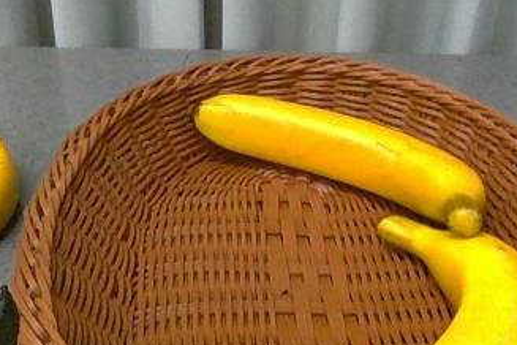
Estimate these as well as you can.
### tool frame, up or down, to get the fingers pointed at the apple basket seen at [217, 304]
Down.

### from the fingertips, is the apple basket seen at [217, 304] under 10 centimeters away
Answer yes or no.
No.

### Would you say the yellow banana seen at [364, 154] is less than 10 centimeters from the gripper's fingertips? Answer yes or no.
No.

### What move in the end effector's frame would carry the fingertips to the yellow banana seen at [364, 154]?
Right: 8.5 centimeters, down: 11.0 centimeters and forward: 23.9 centimeters.

